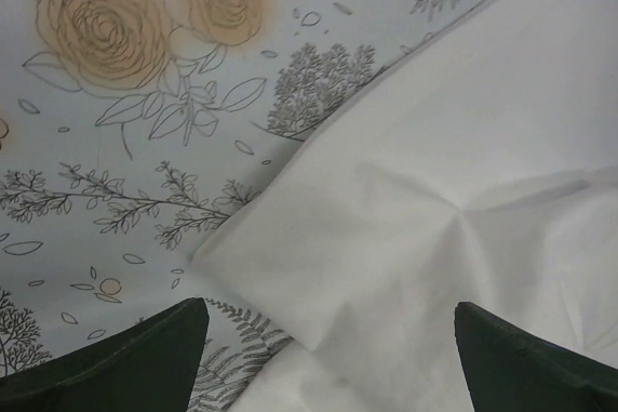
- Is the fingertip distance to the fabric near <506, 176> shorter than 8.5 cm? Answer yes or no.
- no
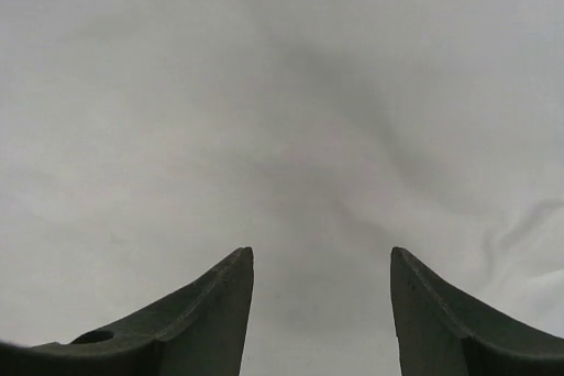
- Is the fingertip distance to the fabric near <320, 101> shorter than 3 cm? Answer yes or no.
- no
